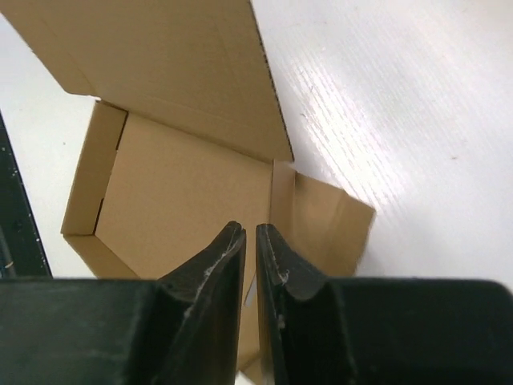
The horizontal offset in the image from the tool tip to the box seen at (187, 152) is 5.1 centimetres left.
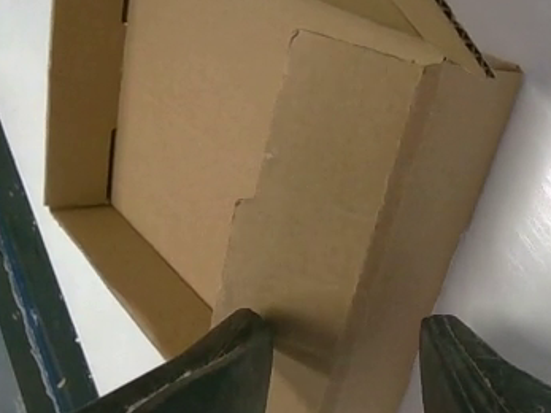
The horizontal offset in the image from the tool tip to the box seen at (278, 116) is 1.4 centimetres left.
